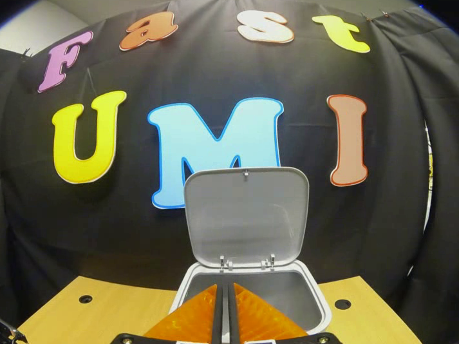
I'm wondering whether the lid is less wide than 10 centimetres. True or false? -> false
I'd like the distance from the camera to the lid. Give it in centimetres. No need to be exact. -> Roughly 31 centimetres.
